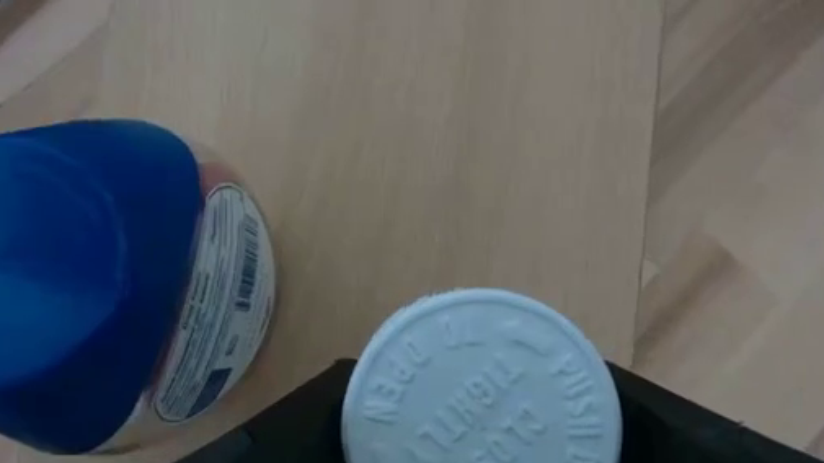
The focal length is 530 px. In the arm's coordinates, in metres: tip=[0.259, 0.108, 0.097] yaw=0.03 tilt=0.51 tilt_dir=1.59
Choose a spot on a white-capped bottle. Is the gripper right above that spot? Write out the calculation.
White-capped bottle: pixel (480, 427)
Where the gripper would land: (480, 389)
Offset right in the picture ≈ -0.002 m
Offset up in the picture ≈ -0.006 m
Picture right, in the arm's axes = (cos(yaw), sin(yaw)) = (cos(0.03), sin(0.03)) = (1.000, 0.030)
Picture up, in the arm's axes = (-sin(yaw), cos(yaw)) = (-0.030, 1.000)
Move = offset right × picture right + offset up × picture up = -0.002 × (1.000, 0.030) + (-0.006) × (-0.030, 1.000) = (-0.002, -0.006) m
New position = tip + move = (0.259, 0.108) + (-0.002, -0.006) = (0.257, 0.102) m
Length of the move = √((-0.002)² + (-0.006)²) = 0.006 m
Lined up (within 0.02 m)? 0.006 < 0.02, so yes
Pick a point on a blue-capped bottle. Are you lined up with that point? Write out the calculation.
Blue-capped bottle: pixel (46, 286)
Where the gripper would land: (480, 389)
Offset right in the picture ≈ -0.074 m
Offset up in the picture ≈ 0.017 m
Picture right, in the arm's axes = (cos(yaw), sin(yaw)) = (cos(0.03), sin(0.03)) = (1.000, 0.030)
Picture up, in the arm's axes = (-sin(yaw), cos(yaw)) = (-0.030, 1.000)
Move = offset right × picture right + offset up × picture up = -0.074 × (1.000, 0.030) + 0.017 × (-0.030, 1.000) = (-0.075, 0.015) m
New position = tip + move = (0.259, 0.108) + (-0.075, 0.015) = (0.184, 0.123) m
Length of the move = √((-0.075)² + 0.015²) = 0.076 m
Lined up (within 0.02 m)? 0.076 ≥ 0.02, so no
